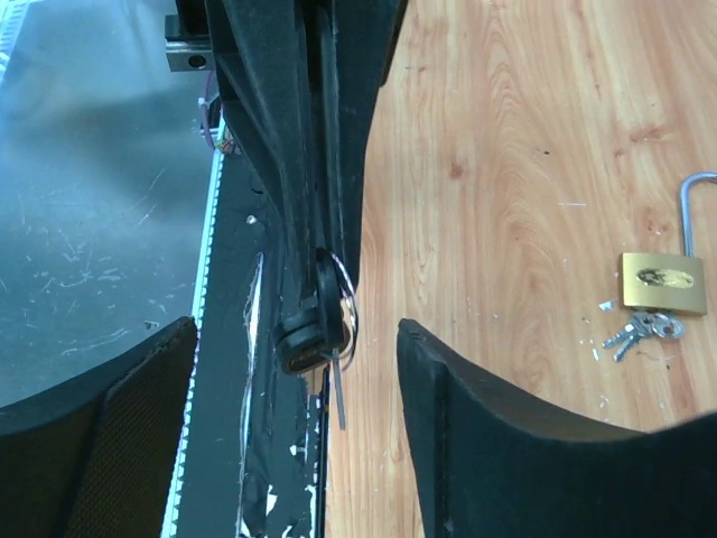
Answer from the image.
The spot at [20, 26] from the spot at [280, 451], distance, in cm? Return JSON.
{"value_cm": 70.7}
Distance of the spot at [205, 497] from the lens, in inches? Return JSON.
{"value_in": 15.3}
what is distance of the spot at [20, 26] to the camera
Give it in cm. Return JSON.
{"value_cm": 65.2}
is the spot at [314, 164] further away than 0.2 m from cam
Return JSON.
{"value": false}
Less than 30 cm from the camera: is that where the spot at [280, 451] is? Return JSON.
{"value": false}
